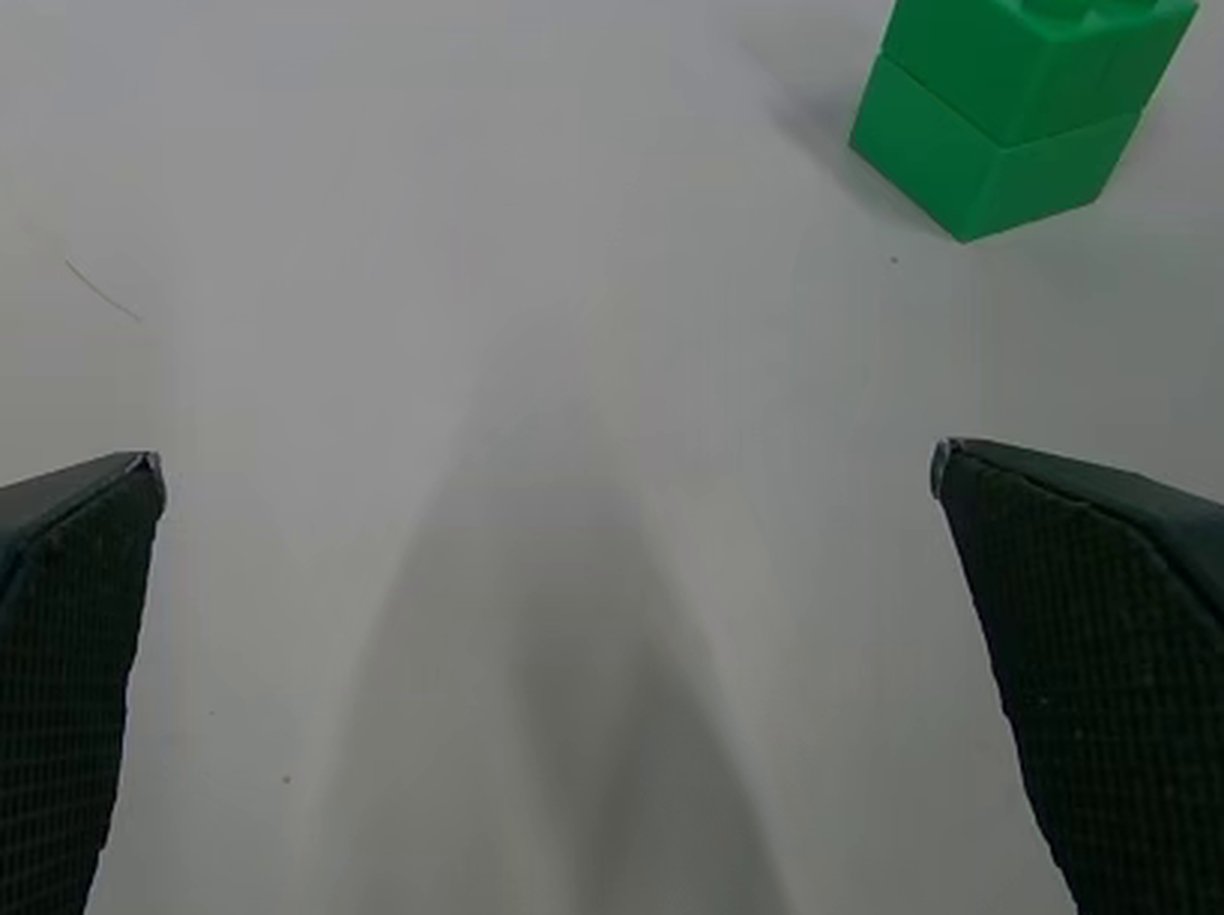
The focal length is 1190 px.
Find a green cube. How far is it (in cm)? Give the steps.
Position in the image: (983, 186)
Opposite edges: (855, 131), (1100, 189)
Span in pixels = sqrt((1100 - 855)**2 + (189 - 131)**2) = 252 px
Real span ~ 4.2 cm
Depth = focal length * real span / span in pixels = 1190 * 4.2 / 252 = 19.8 cm
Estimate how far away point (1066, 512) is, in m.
0.081
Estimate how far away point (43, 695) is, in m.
0.073
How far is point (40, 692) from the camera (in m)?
0.073
